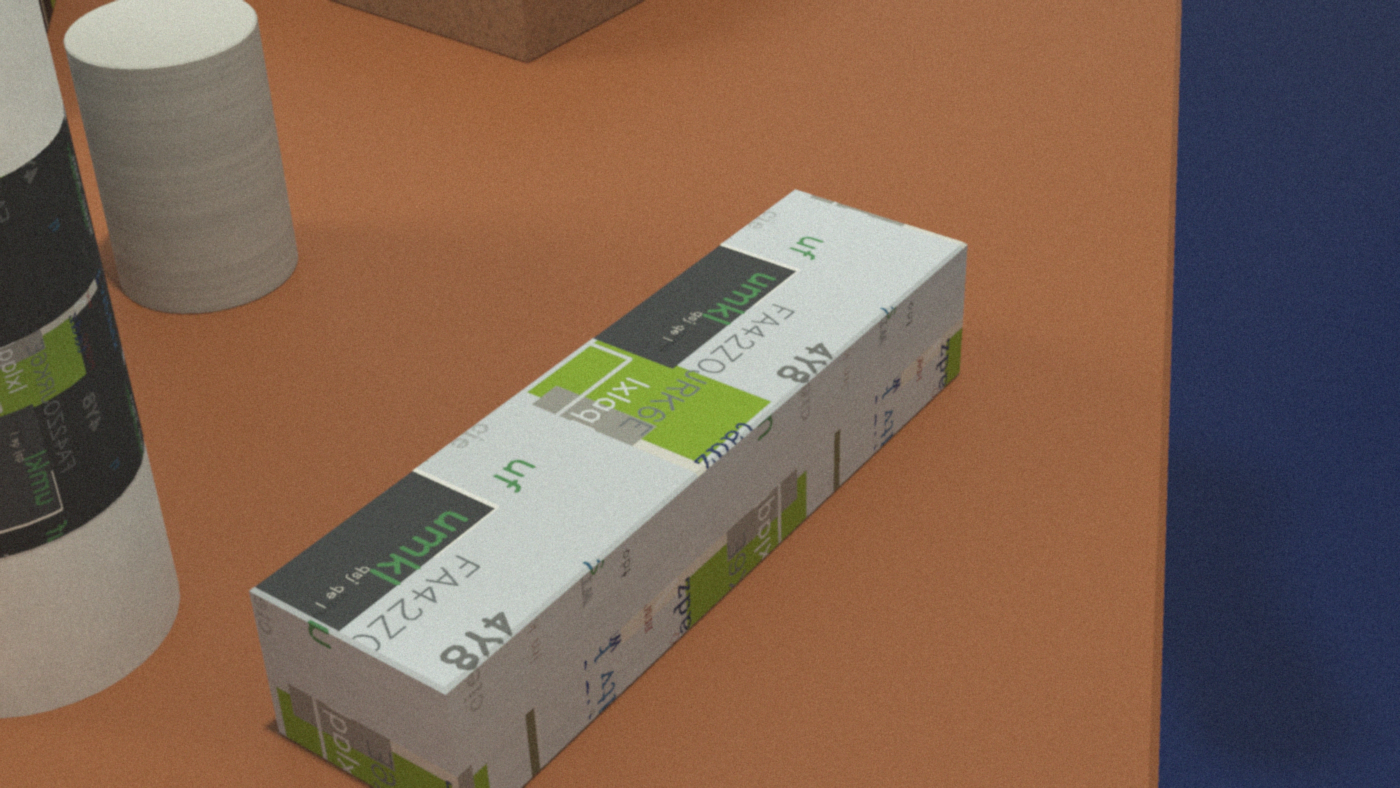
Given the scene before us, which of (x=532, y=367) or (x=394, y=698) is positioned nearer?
(x=394, y=698)

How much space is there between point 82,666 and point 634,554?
115 mm

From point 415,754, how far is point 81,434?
0.089 meters

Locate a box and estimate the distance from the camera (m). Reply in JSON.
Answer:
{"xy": [608, 502], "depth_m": 0.372}

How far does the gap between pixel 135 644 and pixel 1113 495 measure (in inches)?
8.49

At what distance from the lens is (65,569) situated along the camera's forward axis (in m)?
0.369

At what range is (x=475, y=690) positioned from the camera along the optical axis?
337mm

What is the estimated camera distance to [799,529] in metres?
0.424

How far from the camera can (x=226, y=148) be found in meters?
0.484

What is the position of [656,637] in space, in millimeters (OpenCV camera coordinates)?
(-9, 50, 386)

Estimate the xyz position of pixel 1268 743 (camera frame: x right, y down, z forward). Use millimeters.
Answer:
(426, 262, 1423)

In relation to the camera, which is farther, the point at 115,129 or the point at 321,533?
the point at 115,129

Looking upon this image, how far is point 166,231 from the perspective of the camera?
1.611ft

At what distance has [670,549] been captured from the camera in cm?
37.9

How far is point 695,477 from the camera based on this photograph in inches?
14.90

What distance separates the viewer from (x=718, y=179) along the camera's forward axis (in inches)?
22.02

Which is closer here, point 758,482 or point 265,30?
point 758,482

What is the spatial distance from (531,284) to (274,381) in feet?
0.249
